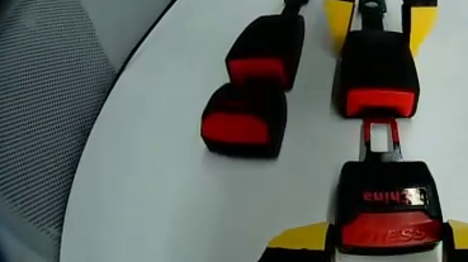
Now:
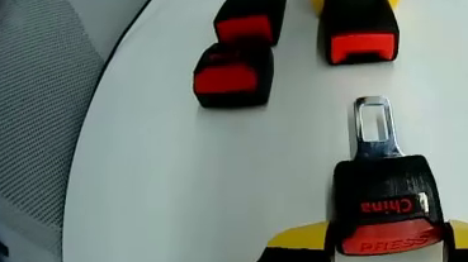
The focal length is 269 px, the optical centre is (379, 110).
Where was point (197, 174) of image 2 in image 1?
[202, 218]
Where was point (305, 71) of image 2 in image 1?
[318, 119]
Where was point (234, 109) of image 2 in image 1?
[242, 156]
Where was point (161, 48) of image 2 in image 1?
[172, 74]
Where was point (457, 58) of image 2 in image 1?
out of view
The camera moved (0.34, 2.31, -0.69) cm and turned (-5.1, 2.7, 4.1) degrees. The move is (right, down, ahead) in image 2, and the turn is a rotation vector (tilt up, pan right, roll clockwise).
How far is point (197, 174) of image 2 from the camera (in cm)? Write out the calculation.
Same point in image 1: (202, 218)
Lens distortion: too large to triangulate
Depth ≈ 13.6 cm
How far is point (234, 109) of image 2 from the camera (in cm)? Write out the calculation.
Same point in image 1: (242, 156)
Lens distortion: too large to triangulate
Depth ≈ 16.3 cm
